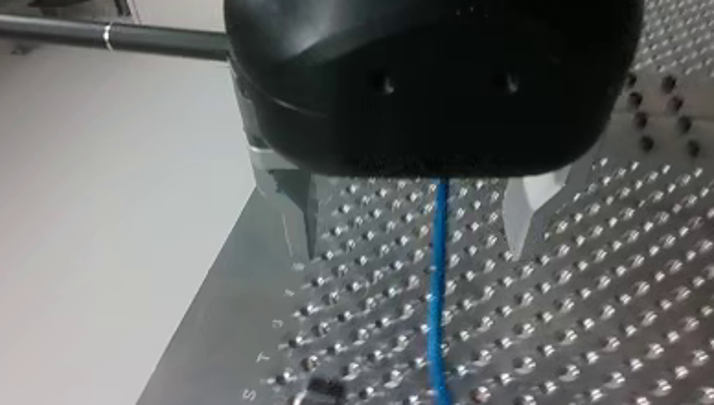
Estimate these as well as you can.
point (67, 291) depth estimate: 121.2 cm.
point (168, 249) distance from viewpoint: 130.0 cm.
point (610, 302) depth (from camera): 29.0 cm.
measured depth of point (501, 207): 34.9 cm.
point (565, 218) or point (172, 216) nearer camera: Point (565, 218).
